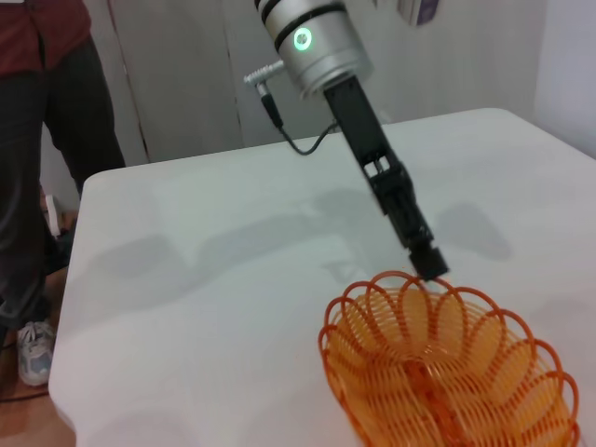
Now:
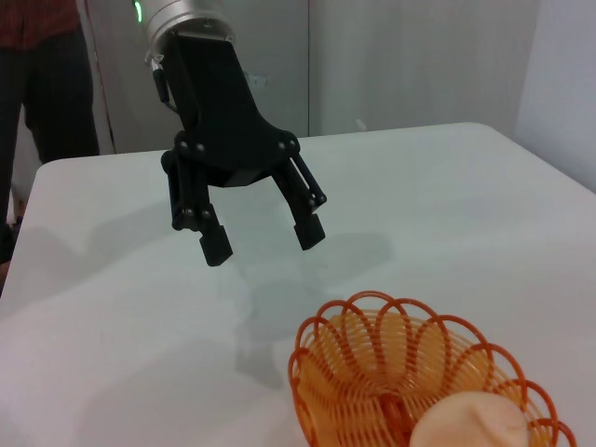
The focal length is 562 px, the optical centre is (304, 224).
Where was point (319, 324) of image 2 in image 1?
[346, 303]
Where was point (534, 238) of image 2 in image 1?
[551, 216]
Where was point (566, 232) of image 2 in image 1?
[583, 208]
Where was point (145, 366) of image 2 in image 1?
[196, 349]
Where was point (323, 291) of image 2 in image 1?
[352, 276]
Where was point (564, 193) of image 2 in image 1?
[582, 171]
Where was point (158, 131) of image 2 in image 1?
[192, 140]
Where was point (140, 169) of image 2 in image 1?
[178, 176]
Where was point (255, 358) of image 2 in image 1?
[292, 338]
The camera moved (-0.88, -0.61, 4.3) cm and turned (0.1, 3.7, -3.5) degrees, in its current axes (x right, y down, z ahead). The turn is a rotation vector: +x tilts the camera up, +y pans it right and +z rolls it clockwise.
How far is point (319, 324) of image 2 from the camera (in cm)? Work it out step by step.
In image 1: (346, 303)
Lens distortion: small
Corrected for the turn = (346, 303) rotated by (-0.1, -3.7, 3.5) degrees = (305, 305)
Parallax in y = 305 - 324 = -19 px
Pixels from centre = 305 - 224 = 81 px
Depth = (focal length * move down - pixels from centre * move ahead) / parallax = (562 * (-0.61) - 81 * 4.3) / (-19) = (-342.82 - 348.3) / (-19) = -691.12 / (-19) = 36.4 cm
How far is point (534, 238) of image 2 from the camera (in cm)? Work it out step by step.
In image 1: (551, 216)
Lens distortion: small
Corrected for the turn = (551, 216) rotated by (-0.1, -3.7, 3.5) degrees = (509, 231)
Parallax in x = 509 - 534 = -25 px
Pixels from centre = 509 - 304 = 205 px
Depth = (focal length * move right - pixels from centre * move ahead) / parallax = (562 * (-0.88) - 205 * 4.3) / (-25) = (-494.56 - 881.5) / (-25) = -1376.06 / (-25) = 55.0 cm
